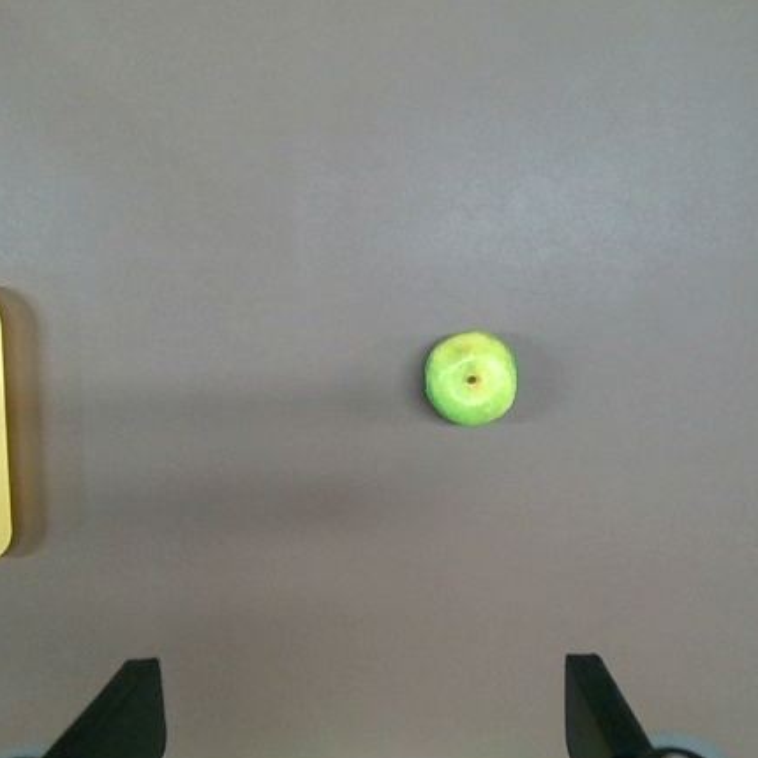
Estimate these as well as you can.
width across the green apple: 75 millimetres
